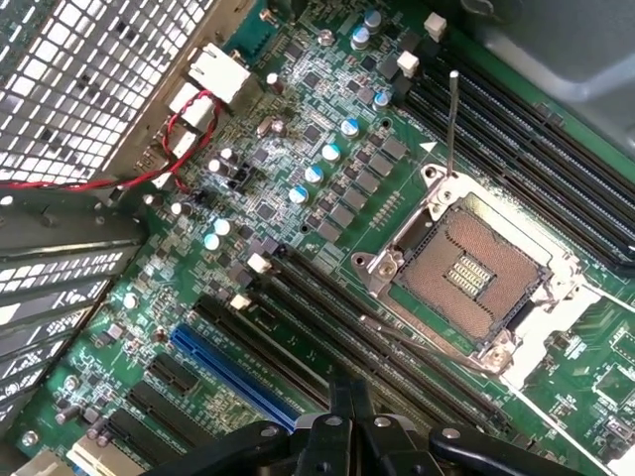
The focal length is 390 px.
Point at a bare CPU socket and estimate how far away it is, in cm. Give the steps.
Pixel: (466, 273)
Opposite edges: (425, 239), (517, 312)
Size in pixels = √((517 − 425)² + (312 − 239)²) = 117 px
True size ≈ 5.8 cm
Depth = focal length × true size / size in pixels = 390 × 5.8 / 117 = 19.3 cm
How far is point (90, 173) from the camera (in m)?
0.17
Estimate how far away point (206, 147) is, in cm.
20.3
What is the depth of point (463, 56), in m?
0.19
